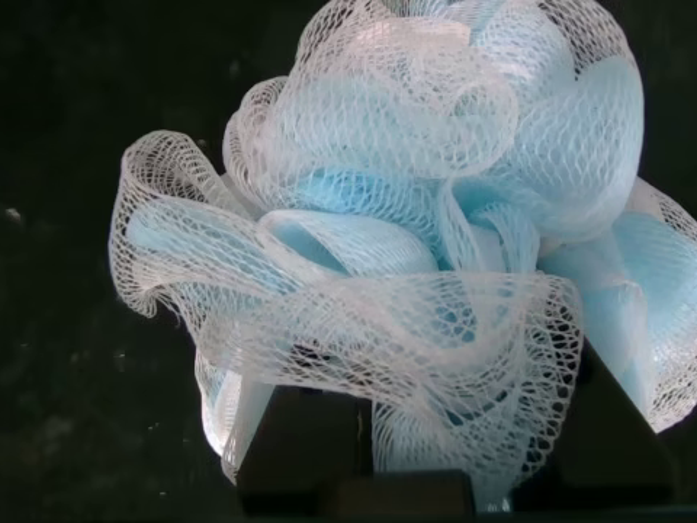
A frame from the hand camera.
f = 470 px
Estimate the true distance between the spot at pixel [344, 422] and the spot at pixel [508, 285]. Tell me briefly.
34 millimetres
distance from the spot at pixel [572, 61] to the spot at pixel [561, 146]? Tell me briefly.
Somewhere around 19 millimetres.
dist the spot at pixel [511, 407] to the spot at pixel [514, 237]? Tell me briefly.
Around 30 millimetres.
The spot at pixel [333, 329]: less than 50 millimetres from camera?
no
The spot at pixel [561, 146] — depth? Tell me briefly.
Approximately 85 millimetres.
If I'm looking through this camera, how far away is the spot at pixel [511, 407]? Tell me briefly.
The spot at pixel [511, 407] sits about 72 millimetres away.
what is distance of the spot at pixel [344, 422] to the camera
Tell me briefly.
The spot at pixel [344, 422] sits about 74 millimetres away.
